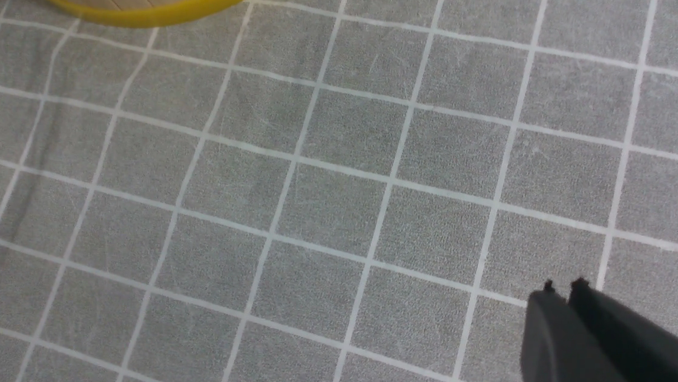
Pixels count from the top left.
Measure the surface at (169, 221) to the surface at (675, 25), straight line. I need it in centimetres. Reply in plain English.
The vector from the surface at (169, 221) to the surface at (675, 25) has a length of 26.1 centimetres.
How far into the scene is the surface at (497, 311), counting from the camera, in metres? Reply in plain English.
The estimated depth of the surface at (497, 311) from the camera is 0.237 metres.
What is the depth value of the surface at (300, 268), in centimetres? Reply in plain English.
The surface at (300, 268) sits 25.8 centimetres from the camera.
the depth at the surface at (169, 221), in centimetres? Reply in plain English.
The surface at (169, 221) lies at roughly 27.6 centimetres from the camera.
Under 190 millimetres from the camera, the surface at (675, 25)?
no
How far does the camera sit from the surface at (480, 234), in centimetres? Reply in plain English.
The camera sees the surface at (480, 234) at a depth of 24.8 centimetres.
